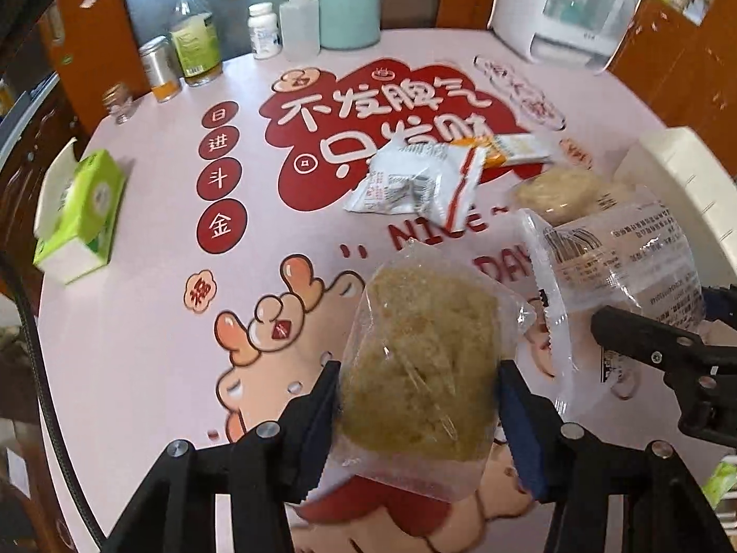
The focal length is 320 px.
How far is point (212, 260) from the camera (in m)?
0.25
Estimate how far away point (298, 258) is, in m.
0.26
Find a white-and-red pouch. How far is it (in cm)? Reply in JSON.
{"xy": [418, 185], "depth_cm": 25.2}
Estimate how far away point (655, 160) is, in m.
0.27
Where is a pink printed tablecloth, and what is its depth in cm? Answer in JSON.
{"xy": [156, 341], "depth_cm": 20.9}
